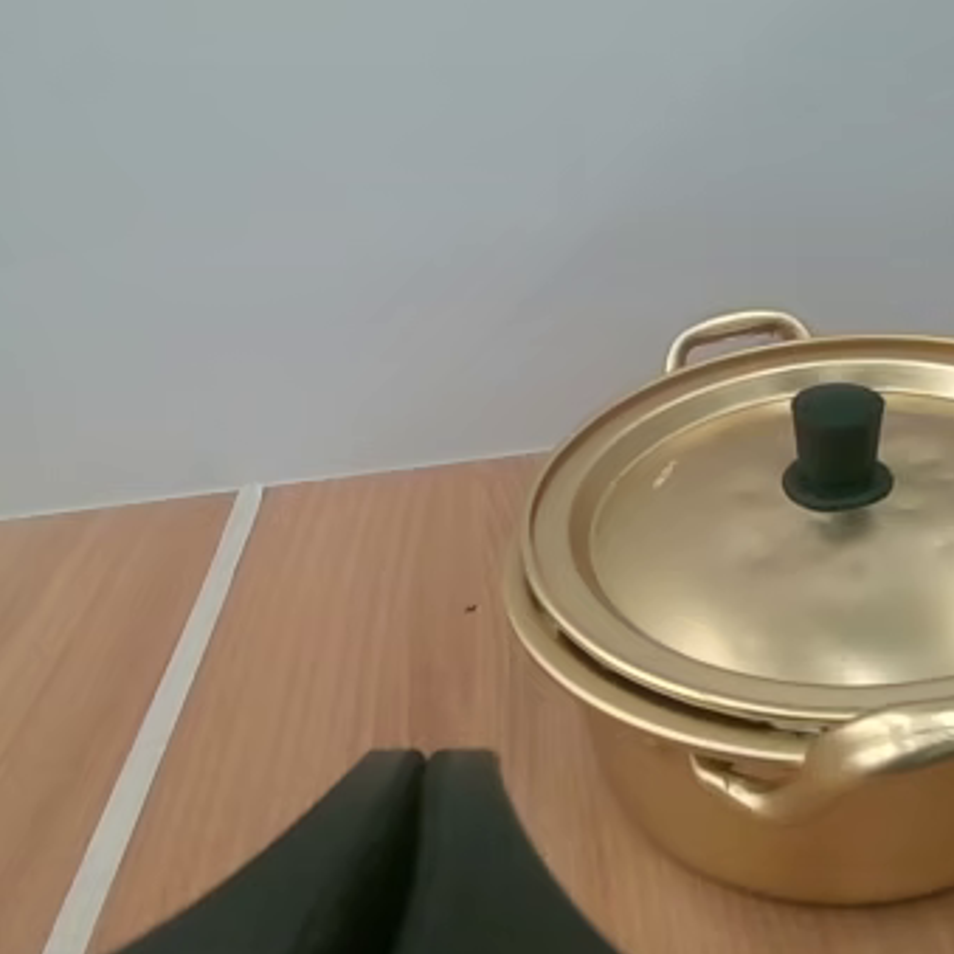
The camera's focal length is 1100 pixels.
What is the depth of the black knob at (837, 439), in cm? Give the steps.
Physical size ≈ 3.2 cm
Edge pixels: (837, 384), (837, 510)
Size in pixels = 510 - 384 = 126 px
Depth = focal length × physical size / size in pixels = 1100 × 3.2 / 126 = 27.9 cm
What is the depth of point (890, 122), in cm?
42.6
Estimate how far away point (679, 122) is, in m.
0.425
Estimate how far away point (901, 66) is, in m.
0.416
